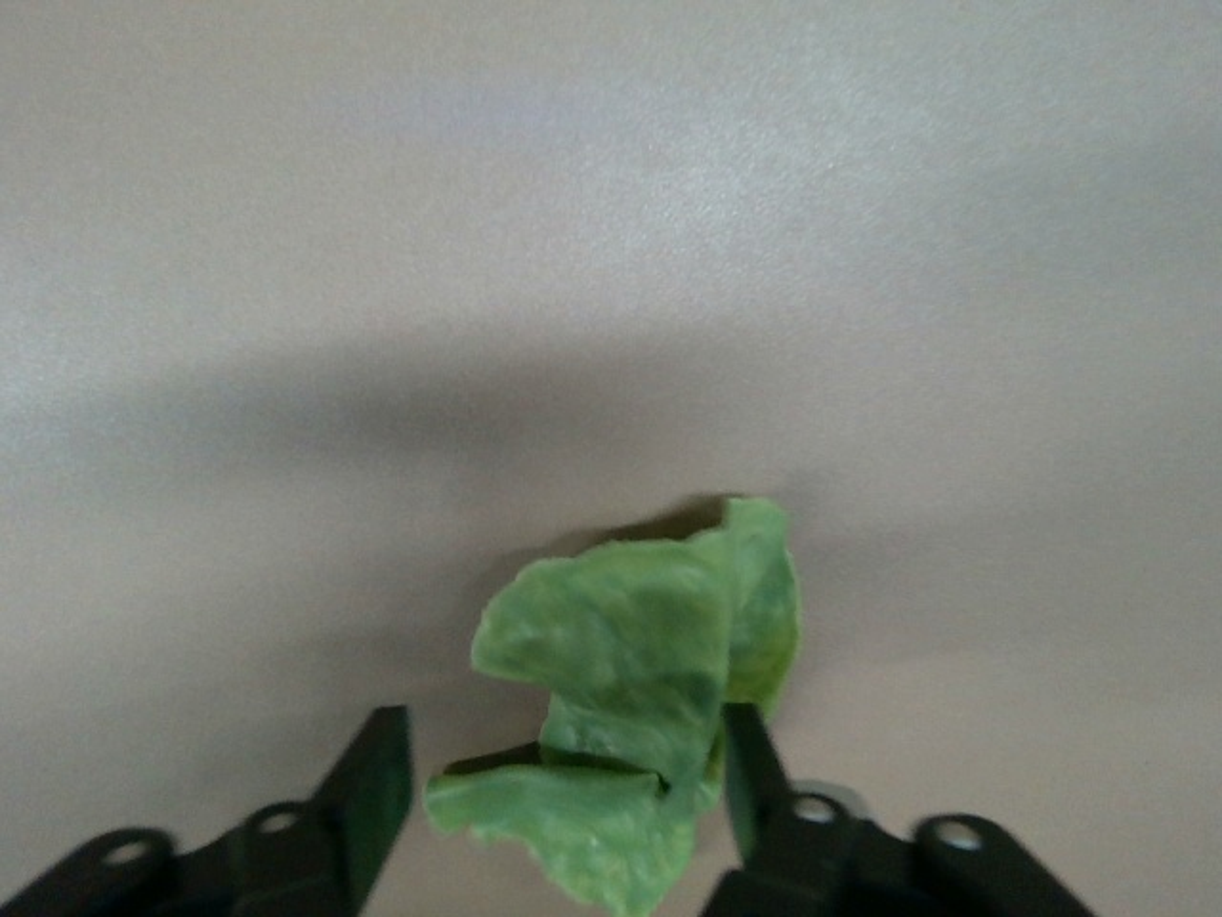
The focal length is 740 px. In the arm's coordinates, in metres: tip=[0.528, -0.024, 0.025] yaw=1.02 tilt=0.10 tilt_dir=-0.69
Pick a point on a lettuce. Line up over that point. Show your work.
Lettuce: pixel (640, 688)
Going straight down, the gripper lands at: (568, 718)
Error right in the image ≈ 0.017 m
Error up in the image ≈ 0.011 m
Image right, in the arm's axes = (cos(yaw), sin(yaw)) = (cos(1.02), sin(1.02)) = (0.523, 0.852)
Image up, in the arm's axes = (-sin(yaw), cos(yaw)) = (-0.852, 0.523)
Move = error right * image right + error up * image up = 0.017 * (0.523, 0.852) + 0.011 * (-0.852, 0.523) = (0.000, 0.020) m
Target = tip + move = (0.528, -0.024) + (0.000, 0.020) = (0.528, -0.004) m
Length of the move = sqrt(0.000^2 + 0.020^2) = 0.02000 m
Lined up before moving (within 0.02 m)? 0.02000 >= 0.02, so no
